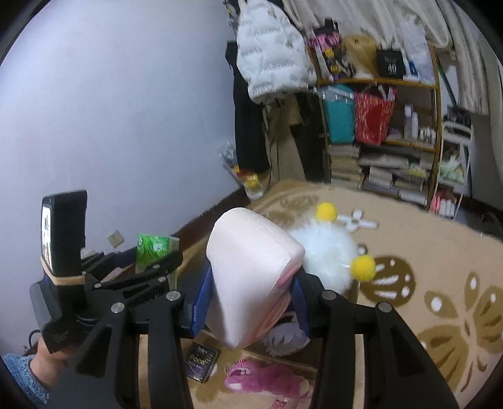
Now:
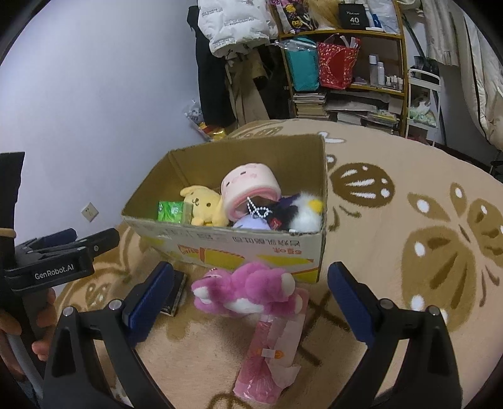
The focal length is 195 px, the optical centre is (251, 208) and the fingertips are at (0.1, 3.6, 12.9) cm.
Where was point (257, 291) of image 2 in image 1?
[279, 391]
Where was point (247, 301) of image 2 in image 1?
[270, 393]
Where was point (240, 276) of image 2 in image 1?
[267, 377]
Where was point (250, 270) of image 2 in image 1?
[276, 374]
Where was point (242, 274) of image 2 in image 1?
[269, 376]
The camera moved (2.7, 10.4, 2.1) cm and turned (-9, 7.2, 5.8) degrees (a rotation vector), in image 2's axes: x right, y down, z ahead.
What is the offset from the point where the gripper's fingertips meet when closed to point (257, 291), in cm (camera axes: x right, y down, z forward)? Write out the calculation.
Same point in image 1: (279, 391)
Lens distortion: too large to triangulate
Estimated depth ≈ 15.0 cm
Right of the camera ≈ 0.5 cm
Down from the camera ≈ 6.8 cm
From the fingertips = (right, down, depth) − fingertips = (0.5, 6.8, 15.0) − (0.1, 3.6, 12.9) = (0.4, 3.2, 2.1) cm
If I closed now, would that point be between the fingertips? no
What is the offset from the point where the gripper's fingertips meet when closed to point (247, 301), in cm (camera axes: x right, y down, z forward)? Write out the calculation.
Same point in image 1: (270, 393)
Lens distortion: too large to triangulate
Estimated depth ≈ 16.4 cm
Right of the camera ≈ -0.3 cm
Down from the camera ≈ 8.5 cm
From the fingertips = (right, down, depth) − fingertips = (-0.3, 8.5, 16.4) − (0.1, 3.6, 12.9) = (-0.4, 4.9, 3.5) cm
If I closed now, would that point be between the fingertips? no
